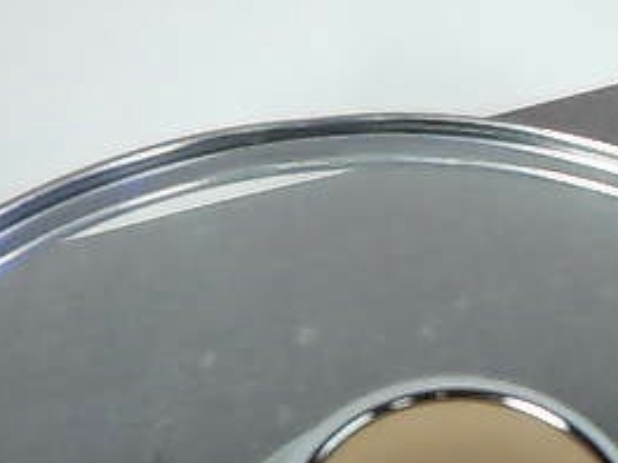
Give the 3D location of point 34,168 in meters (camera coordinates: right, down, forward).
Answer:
(-0.208, -0.047, 0.868)

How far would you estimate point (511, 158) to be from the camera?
0.213 m

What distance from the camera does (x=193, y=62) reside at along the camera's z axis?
0.825m

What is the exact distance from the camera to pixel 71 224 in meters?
0.204

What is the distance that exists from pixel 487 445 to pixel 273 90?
74.6 centimetres

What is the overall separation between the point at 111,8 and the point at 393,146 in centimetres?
62.1

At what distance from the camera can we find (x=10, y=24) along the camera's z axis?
31.71 inches

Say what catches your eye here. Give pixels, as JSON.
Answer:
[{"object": "glass lid", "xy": [163, 332]}]

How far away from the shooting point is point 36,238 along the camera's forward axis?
0.202 meters

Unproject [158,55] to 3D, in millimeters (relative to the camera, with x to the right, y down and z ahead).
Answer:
(-107, -127, 821)

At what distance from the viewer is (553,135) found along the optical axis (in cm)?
21.2

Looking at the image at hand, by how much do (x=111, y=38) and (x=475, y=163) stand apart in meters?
0.634

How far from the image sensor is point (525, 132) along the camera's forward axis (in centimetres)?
21.3

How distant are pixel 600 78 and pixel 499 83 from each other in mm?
82

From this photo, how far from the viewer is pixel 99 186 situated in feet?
0.676
